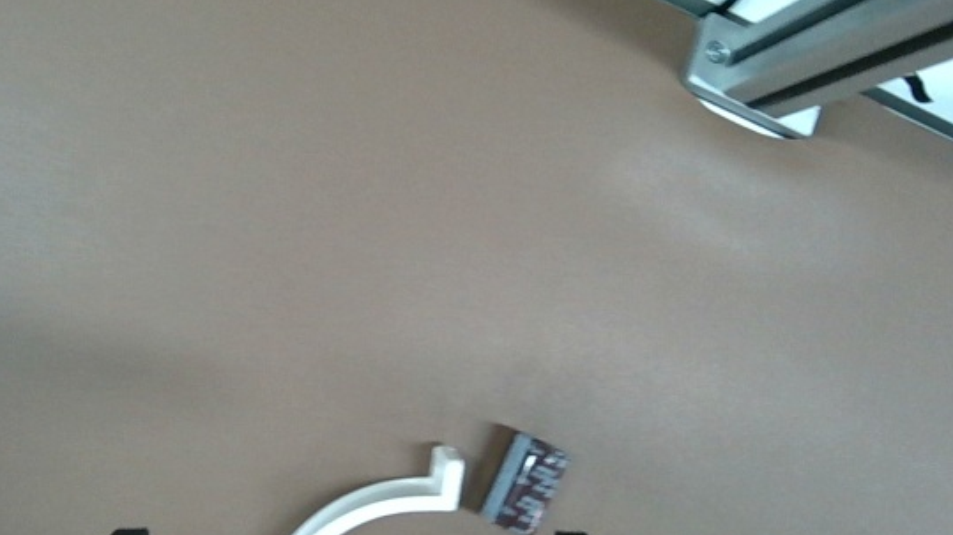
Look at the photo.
Q1. The capacitor at [529, 484] width (centimeters)?
A1. 3.3 cm

Q2. In this picture, how far from the camera is the capacitor at [529, 484] (centimeters)?
A2. 34.4 cm

Q3. Whats the length of the capacitor at [529, 484]
In centimeters, please.
A3. 4.9 cm

